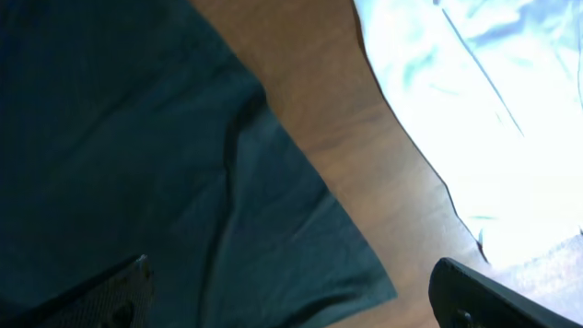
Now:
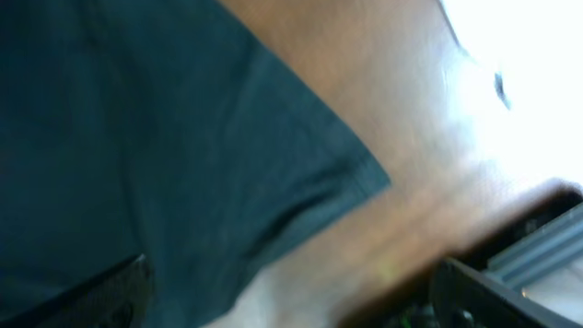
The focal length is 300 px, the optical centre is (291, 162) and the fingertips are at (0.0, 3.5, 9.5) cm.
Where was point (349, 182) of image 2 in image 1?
[367, 290]
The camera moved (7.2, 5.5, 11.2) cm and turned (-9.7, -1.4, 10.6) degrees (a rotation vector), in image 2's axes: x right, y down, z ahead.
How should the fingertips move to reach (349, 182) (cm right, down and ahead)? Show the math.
Match in image 1: (367, 290)
Lens distortion: small
Without the rotation = (367, 290) rotated by (9.7, 1.4, -10.6) degrees = (388, 219)
Disparity in x = 388 − 349 = 39 px
Pixels from centre = 388 − 291 = 97 px
Depth = (focal length × move right − pixels from centre × move ahead) ÷ disparity = (300 × 7.2 − 97 × 11.2) ÷ 39 = (2160 − 1086.4) ÷ 39 = 1073.6 ÷ 39 = 27.5 cm
Right of the camera = (x − centre x) × depth ÷ focal length = (349 − 291) × 27.5 ÷ 300 = 5.3 cm
Down from the camera = (y − centre y) × depth ÷ focal length = (182 − 162) × 27.5 ÷ 300 = 1.8 cm
From the fingertips = (right, down, depth) − fingertips = (5.3, 1.8, 27.5) − (0.0, 3.5, 9.5) = (5.3, -1.7, 18.0) cm
Is that point where the fingertips would close? no
